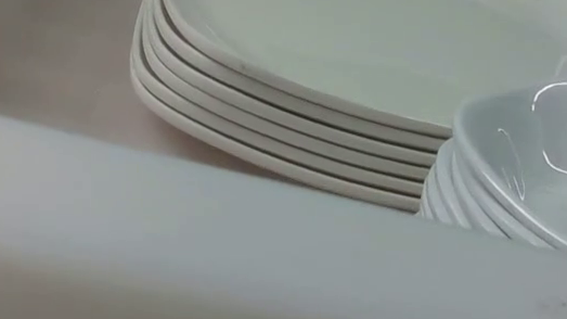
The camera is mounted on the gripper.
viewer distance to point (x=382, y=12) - 19.6 in
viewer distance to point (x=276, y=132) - 14.4 in
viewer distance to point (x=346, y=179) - 14.7 in
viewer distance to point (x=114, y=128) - 16.0 in
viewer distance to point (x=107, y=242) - 5.2 in
